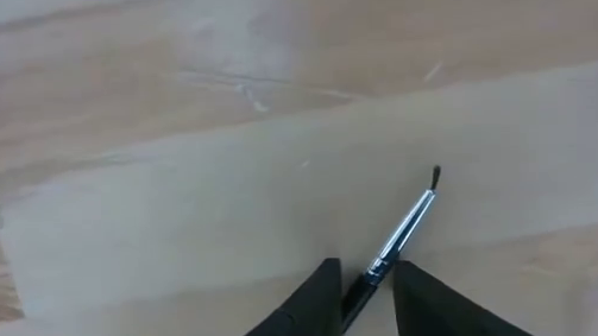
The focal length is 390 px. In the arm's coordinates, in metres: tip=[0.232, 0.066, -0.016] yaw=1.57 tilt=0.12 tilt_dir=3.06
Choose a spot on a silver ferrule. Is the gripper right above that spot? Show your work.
Silver ferrule: pixel (389, 254)
Going straight down, the gripper lands at: (367, 272)
Gap right in the picture ≈ 0.006 m
Gap up in the picture ≈ 0.006 m
Picture right, in the arm's axes = (cos(yaw), sin(yaw)) = (cos(1.57), sin(1.57)) = (0.001, 1.000)
Picture up, in the arm's axes = (-sin(yaw), cos(yaw)) = (-1.000, 0.001)
Move = gap right · picture right + gap up · picture up = 0.006 · (0.001, 1.000) + 0.006 · (-1.000, 0.001) = (-0.006, 0.006) m
Target = tip + move = (0.232, 0.066) + (-0.006, 0.006) = (0.226, 0.072) m
Length of the move = √((-0.006)² + 0.006²) = 0.008 m
Lined up (within 0.02 m)? 0.008 < 0.02, so yes
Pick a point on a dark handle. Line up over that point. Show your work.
Dark handle: pixel (359, 293)
Going straight down, the gripper lands at: (367, 272)
Gap right in the picture ≈ -0.002 m
Gap up in the picture ≈ -0.005 m
Picture right, in the arm's axes = (cos(yaw), sin(yaw)) = (cos(1.57), sin(1.57)) = (0.001, 1.000)
Picture up, in the arm's axes = (-sin(yaw), cos(yaw)) = (-1.000, 0.001)
Move = gap right · picture right + gap up · picture up = -0.002 · (0.001, 1.000) + (-0.005) · (-1.000, 0.001) = (0.005, -0.002) m
Target = tip + move = (0.232, 0.066) + (0.005, -0.002) = (0.237, 0.064) m
Length of the move = √(0.005² + (-0.002)²) = 0.005 m
Already lined up (within 0.02 m)? 0.005 < 0.02, so yes
